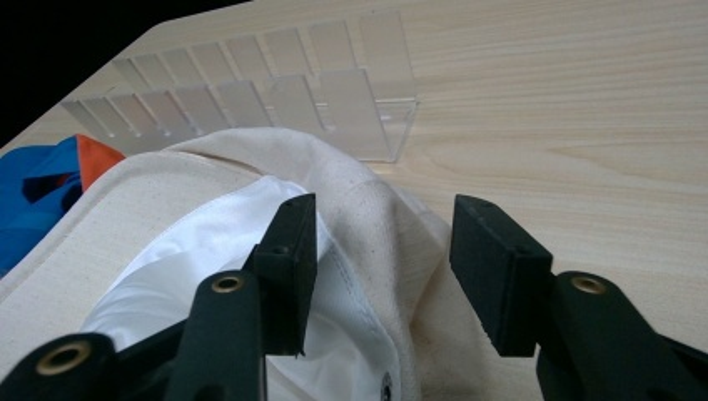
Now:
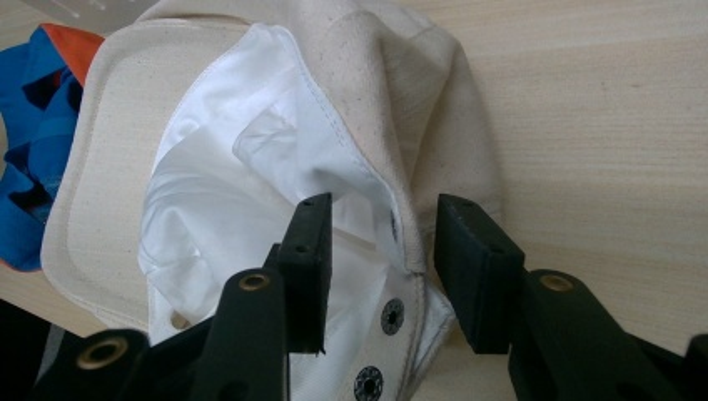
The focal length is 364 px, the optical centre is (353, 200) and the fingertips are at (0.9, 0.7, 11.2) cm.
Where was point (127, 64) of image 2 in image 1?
[137, 181]
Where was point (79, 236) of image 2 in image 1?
out of view
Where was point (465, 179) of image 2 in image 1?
[451, 362]
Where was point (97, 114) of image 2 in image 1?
[84, 218]
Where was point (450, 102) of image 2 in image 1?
[440, 280]
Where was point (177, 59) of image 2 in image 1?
[186, 188]
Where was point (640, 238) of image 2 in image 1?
out of view
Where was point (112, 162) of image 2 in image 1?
[72, 268]
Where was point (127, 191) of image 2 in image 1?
[72, 302]
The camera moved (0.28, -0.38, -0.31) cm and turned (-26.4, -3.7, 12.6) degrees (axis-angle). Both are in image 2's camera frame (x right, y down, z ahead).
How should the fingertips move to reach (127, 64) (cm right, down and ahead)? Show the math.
In image 1: (137, 181)
Lens distortion: small, but the shift is too small to rely on once the turn is undone
Depth by eye ≈ 22.1 cm
Right of the camera = (x - centre x) × depth / focal length = (127 - 353) × 22.1 / 364 = -13.7 cm
Down from the camera = (y - centre y) × depth / focal length = (64 - 200) × 22.1 / 364 = -8.3 cm
From the fingertips = (right, down, depth) - fingertips = (-13.7, -8.3, 22.1) - (0.9, 0.7, 11.2) = (-14.6, -9.0, 10.9) cm
Between the fingers? no
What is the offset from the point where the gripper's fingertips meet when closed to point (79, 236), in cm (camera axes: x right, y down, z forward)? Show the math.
In image 1: out of view, so can't triangulate
Depth by eye ≈ 22.0 cm
Right of the camera = (x - centre x) × depth / focal length = (79 - 353) × 22.0 / 364 = -16.6 cm
Down from the camera = (y - centre y) × depth / focal length = (236 - 200) × 22.0 / 364 = 2.2 cm
From the fingertips = (right, down, depth) - fingertips = (-16.6, 2.2, 22.0) - (0.9, 0.7, 11.2) = (-17.5, 1.5, 10.8) cm
Between the fingers? no
